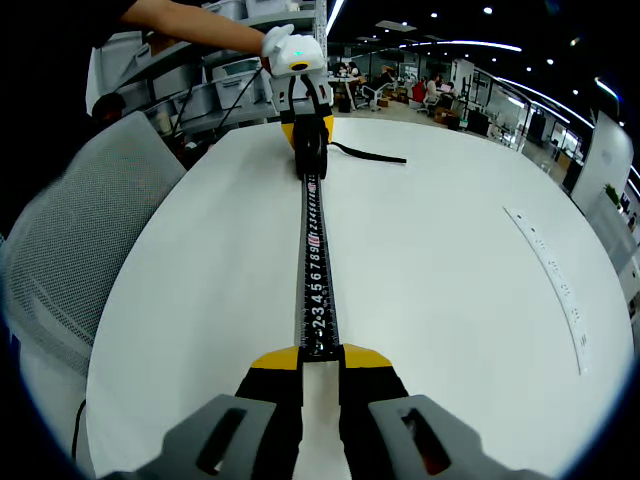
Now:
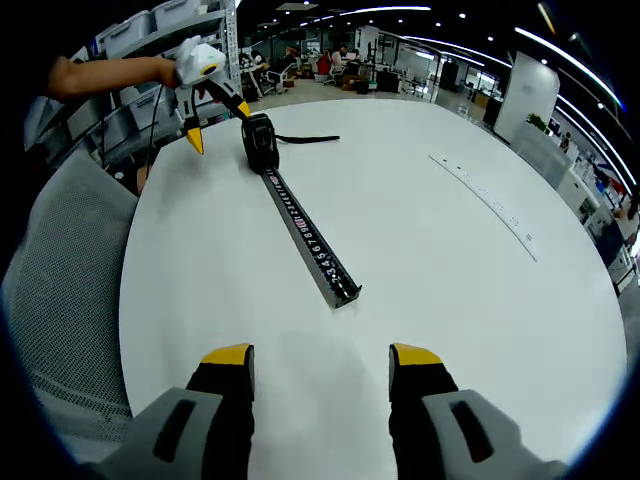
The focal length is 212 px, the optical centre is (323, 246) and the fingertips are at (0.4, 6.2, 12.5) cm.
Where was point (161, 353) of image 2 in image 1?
[145, 320]
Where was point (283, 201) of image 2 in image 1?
[308, 212]
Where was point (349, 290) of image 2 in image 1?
[326, 344]
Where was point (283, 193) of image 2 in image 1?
[313, 203]
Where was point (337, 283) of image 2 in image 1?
[317, 329]
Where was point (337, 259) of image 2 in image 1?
[333, 299]
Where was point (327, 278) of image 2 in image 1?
[307, 317]
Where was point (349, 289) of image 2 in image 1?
[328, 343]
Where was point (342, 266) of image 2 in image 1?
[334, 310]
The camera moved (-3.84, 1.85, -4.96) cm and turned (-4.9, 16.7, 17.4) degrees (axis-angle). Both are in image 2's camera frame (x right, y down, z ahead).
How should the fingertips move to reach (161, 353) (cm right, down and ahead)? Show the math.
Match in image 1: (145, 320)
Lens distortion: too large to triangulate
Estimated depth: about 14.3 cm
Right of the camera: about -16.1 cm
Down from the camera: about 10.6 cm
From the fingertips = (right, down, depth) - fingertips = (-16.1, 10.6, 14.3) - (0.4, 6.2, 12.5) = (-16.5, 4.4, 1.8) cm
Between the fingers? no
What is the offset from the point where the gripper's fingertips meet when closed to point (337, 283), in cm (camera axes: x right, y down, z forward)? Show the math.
Match in image 1: (317, 329)
Lens distortion: small
Corrected for the turn = (317, 329) rotated by (4.9, -16.7, -17.4) degrees = (278, 319)
Disparity in x = 278 - 337 = -59 px
Pixels from centre = 278 - 323 = -45 px
Depth = (focal length * move right - pixels from centre * move ahead) / disparity = (212 * (-3.84) - (-45) * (-4.96)) / (-59) = (-814.08 - 223.2) / (-59) = -1037.28 / (-59) = 17.6 cm
Right of the camera = (x - centre x) * depth / focal length = (337 - 323) * 17.6 / 212 = 1.2 cm
Down from the camera = (y - centre y) * depth / focal length = (283 - 246) * 17.6 / 212 = 3.1 cm
From the fingertips = (right, down, depth) - fingertips = (1.2, 3.1, 17.6) - (0.4, 6.2, 12.5) = (0.8, -3.1, 5.1) cm
Between the fingers? no
